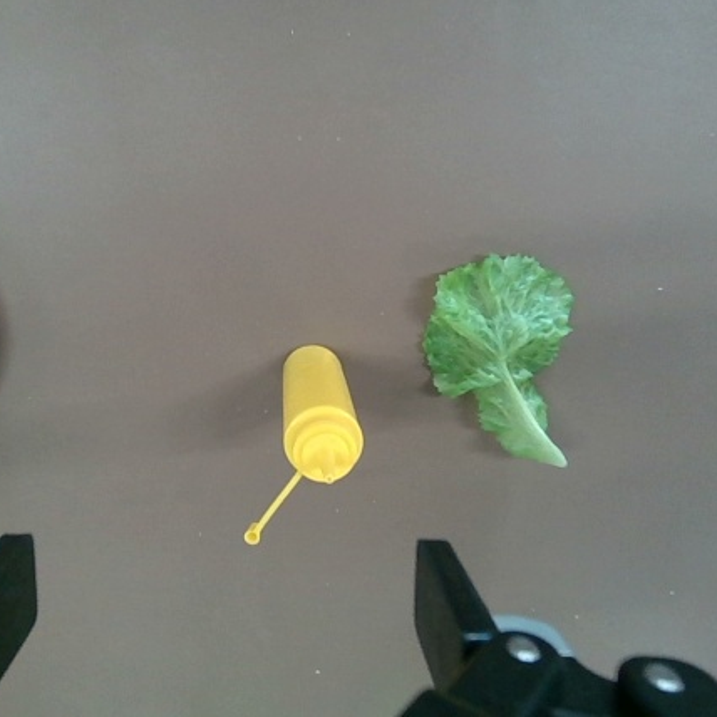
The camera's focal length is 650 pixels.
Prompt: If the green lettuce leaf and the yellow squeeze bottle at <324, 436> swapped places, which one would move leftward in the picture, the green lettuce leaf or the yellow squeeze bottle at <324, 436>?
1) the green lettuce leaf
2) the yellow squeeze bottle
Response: 1)

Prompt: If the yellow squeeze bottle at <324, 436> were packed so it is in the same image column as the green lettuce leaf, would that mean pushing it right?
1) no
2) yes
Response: 2)

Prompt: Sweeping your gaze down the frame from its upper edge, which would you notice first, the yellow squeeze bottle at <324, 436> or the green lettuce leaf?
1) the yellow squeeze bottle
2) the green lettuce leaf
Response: 2)

